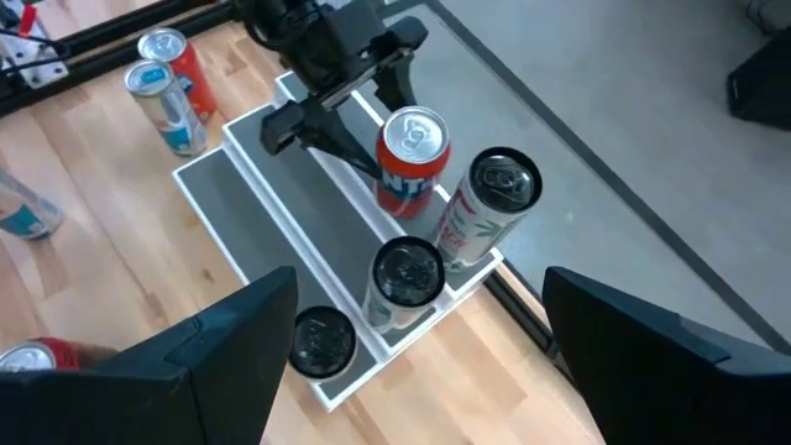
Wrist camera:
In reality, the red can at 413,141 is 57 millimetres wide.
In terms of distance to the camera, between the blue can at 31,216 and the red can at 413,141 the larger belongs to the blue can.
